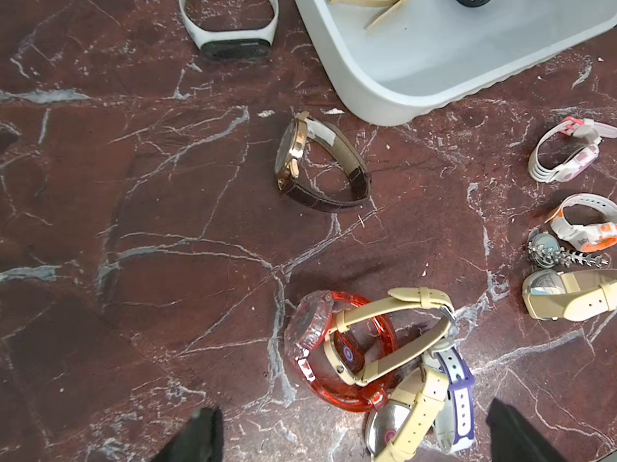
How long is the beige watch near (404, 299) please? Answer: It's 3.1 in long.
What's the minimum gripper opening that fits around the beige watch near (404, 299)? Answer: I'd say 1.6 in.
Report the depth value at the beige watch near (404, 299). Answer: That's 8.4 in.
